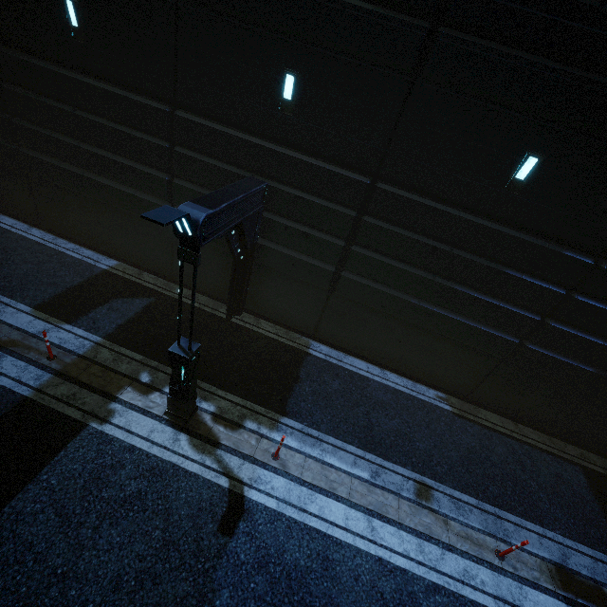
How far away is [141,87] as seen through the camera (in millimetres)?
8578

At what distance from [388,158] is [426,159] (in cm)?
93

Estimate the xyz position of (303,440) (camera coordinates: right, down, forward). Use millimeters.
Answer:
(13, 3683, 8156)

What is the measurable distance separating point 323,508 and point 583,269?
873 centimetres

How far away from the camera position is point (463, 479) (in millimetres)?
8508

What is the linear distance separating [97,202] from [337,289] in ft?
30.4

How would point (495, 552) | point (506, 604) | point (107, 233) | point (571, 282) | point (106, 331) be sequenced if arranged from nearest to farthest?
point (506, 604) → point (495, 552) → point (571, 282) → point (106, 331) → point (107, 233)

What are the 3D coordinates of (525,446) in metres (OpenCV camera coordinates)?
(7.39, 4.74, 10.09)

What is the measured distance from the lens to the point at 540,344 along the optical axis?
9.15 meters

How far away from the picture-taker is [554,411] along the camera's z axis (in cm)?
1036

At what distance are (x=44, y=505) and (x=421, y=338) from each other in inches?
407

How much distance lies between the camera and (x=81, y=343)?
8.67 meters

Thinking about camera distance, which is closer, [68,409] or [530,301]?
[68,409]

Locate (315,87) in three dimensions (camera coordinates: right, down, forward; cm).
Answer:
(29, -531, 747)

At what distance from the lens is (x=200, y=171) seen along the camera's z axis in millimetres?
9148

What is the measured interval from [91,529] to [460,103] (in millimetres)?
11577

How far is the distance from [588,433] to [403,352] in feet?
22.5

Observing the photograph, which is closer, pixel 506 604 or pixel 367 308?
pixel 506 604

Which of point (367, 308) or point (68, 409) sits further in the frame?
point (367, 308)

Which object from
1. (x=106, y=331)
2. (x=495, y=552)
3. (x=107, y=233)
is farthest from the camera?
(x=107, y=233)

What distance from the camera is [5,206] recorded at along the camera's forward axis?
12.4 meters

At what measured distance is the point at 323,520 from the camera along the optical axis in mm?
6785

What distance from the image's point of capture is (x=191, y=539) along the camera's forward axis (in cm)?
591
